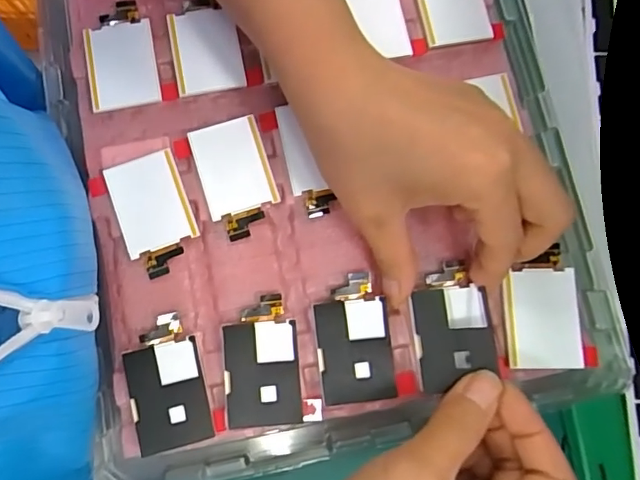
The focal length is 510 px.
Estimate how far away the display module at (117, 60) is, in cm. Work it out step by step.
Endpoints: (115, 9), (130, 108)
Physical size ~ 5.2 cm
Size in pixels = sqrt((130 - 115)**2 + (108 - 9)**2) = 100 px
Depth = focal length * physical size / size in pixels = 510 * 5.2 / 100 = 26.5 cm
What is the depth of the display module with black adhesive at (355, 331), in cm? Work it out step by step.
Endpoints: (349, 273), (365, 402)
Physical size ~ 6.2 cm
Size in pixels = sqrt((365 - 349)**2 + (402 - 273)**2) = 130 px
Depth = focal length * physical size / size in pixels = 510 * 6.2 / 130 = 24.3 cm
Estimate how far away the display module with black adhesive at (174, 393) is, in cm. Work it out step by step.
Endpoints: (158, 316), (186, 446)
Physical size ~ 6.1 cm
Size in pixels = sqrt((186 - 158)**2 + (446 - 316)**2) = 133 px
Depth = focal length * physical size / size in pixels = 510 * 6.1 / 133 = 23.4 cm
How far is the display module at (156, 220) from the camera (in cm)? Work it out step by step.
Endpoints: (126, 161), (164, 275)
Physical size ~ 5.9 cm
Size in pixels = sqrt((164 - 126)**2 + (275 - 161)**2) = 120 px
Depth = focal length * physical size / size in pixels = 510 * 5.9 / 120 = 25.1 cm
